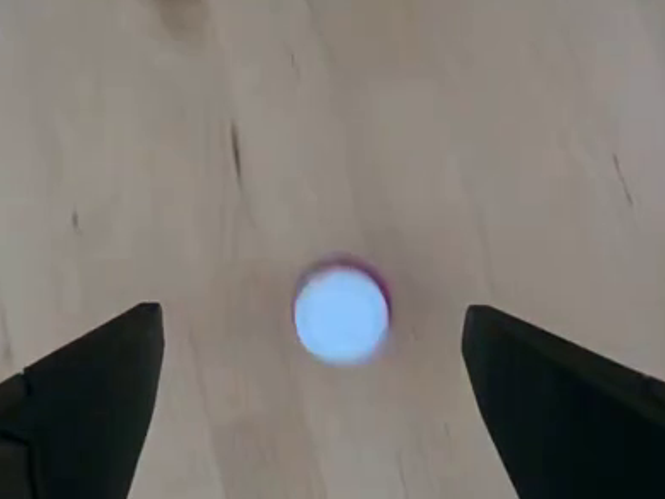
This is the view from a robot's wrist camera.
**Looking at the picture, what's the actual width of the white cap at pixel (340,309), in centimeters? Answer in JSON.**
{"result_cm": 2.7}

